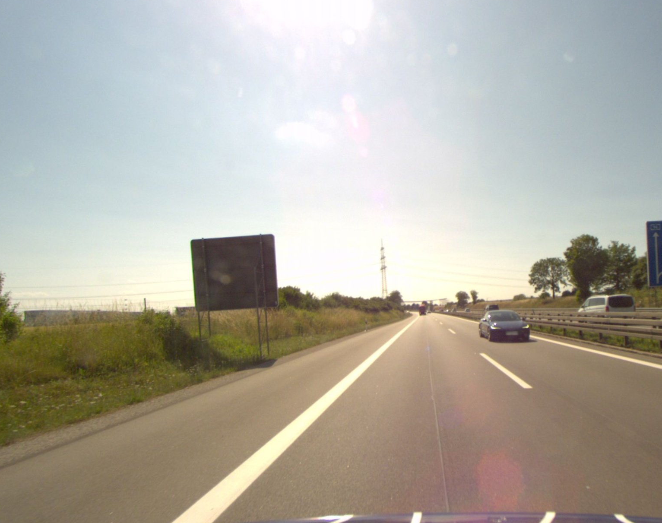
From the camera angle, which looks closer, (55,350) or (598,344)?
(55,350)

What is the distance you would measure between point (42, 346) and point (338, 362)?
23.7 ft

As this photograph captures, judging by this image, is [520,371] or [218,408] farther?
[520,371]

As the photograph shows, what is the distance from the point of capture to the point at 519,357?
446 inches

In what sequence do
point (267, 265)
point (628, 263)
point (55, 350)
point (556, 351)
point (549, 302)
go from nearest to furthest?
point (55, 350), point (556, 351), point (267, 265), point (628, 263), point (549, 302)

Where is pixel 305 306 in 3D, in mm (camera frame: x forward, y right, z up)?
(37119, -1947, -4223)

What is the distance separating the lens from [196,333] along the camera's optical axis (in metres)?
18.3

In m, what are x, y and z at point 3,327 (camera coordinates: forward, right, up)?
(11.84, -7.95, -1.81)

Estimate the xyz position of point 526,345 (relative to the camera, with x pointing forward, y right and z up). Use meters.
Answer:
(14.69, 8.09, -3.42)

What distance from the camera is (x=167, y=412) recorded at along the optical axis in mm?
7600

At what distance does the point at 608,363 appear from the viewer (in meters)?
9.15

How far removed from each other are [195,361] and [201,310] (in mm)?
3833

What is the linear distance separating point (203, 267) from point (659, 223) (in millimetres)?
36921

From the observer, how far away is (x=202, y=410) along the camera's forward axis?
7.45 meters

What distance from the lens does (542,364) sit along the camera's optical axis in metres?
9.74

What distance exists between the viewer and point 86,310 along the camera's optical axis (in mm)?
13883

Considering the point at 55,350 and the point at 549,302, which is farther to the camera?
the point at 549,302

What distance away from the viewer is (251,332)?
65.2 ft

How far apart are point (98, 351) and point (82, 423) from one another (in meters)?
4.72

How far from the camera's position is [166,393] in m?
9.64

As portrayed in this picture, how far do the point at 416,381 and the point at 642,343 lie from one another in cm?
828

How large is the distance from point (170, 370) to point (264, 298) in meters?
5.07

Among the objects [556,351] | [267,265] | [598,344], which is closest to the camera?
[556,351]
